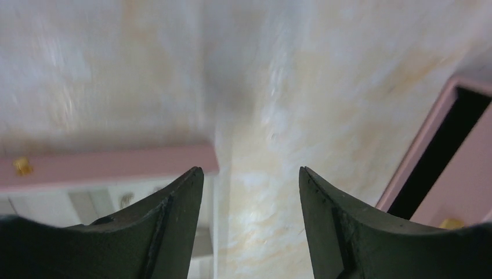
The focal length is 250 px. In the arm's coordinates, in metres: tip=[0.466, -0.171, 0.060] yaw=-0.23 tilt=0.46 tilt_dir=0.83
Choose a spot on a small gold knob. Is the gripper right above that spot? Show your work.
Small gold knob: pixel (21, 163)
Where the gripper would land: (237, 141)
Offset right in the image ≈ -0.132 m
Offset up in the image ≈ 0.006 m, after correcting for the viewing angle (in raw pixels, the point is below the landing spot)
Image right, in the arm's axes = (cos(yaw), sin(yaw)) = (cos(-0.23), sin(-0.23)) = (0.974, -0.228)
Image up, in the arm's axes = (-sin(yaw), cos(yaw)) = (0.228, 0.974)
Move = offset right × image right + offset up × image up = -0.132 × (0.974, -0.228) + 0.006 × (0.228, 0.974) = (-0.127, 0.036) m
Goal = tip + move = (0.466, -0.171) + (-0.127, 0.036) = (0.339, -0.135) m
Distance to move = √((-0.127)² + 0.036²) = 0.132 m
Lined up (within 0.02 m)? 0.132 ≥ 0.02, so no
